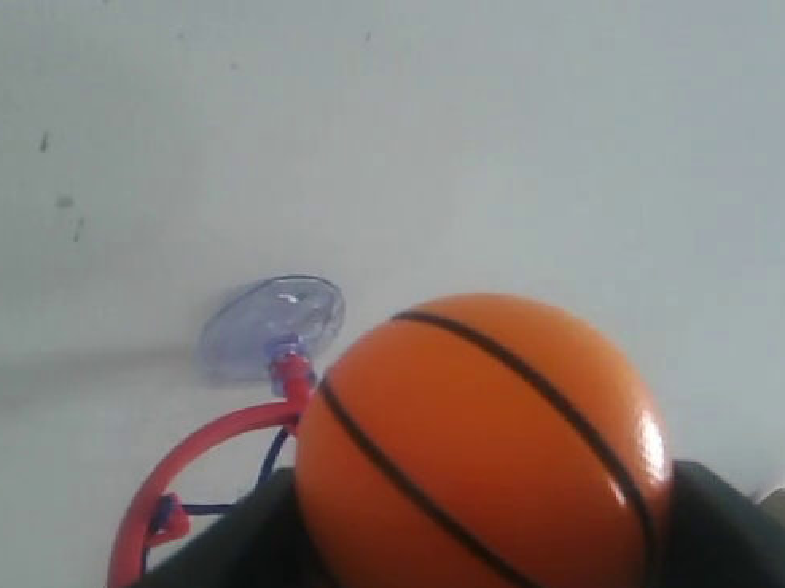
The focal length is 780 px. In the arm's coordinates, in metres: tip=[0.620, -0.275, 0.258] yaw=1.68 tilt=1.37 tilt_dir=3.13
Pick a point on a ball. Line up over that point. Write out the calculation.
Ball: at (484, 493)
Spot straight below the gripper: (494, 556)
Offset right in the picture ~ -0.012 m
Offset up in the picture ~ -0.009 m (measured parallel to the ground, though from here the point appears above the landing spot)
Picture right, in the arm's axes = (cos(yaw), sin(yaw)) = (cos(1.68), sin(1.68)) = (-0.109, 0.994)
Picture up, in the arm's axes = (-sin(yaw), cos(yaw)) = (-0.994, -0.109)
Move = offset right * picture right + offset up * picture up = -0.012 * (-0.109, 0.994) + (-0.009) * (-0.994, -0.109) = (0.010, -0.011) m
New position = tip + move = (0.620, -0.275) + (0.010, -0.011) = (0.630, -0.286) m
Distance to move = sqrt(0.010**2 + (-0.011)**2) = 0.015 m
Lined up already (within 0.02 m)? 0.015 < 0.02, so yes
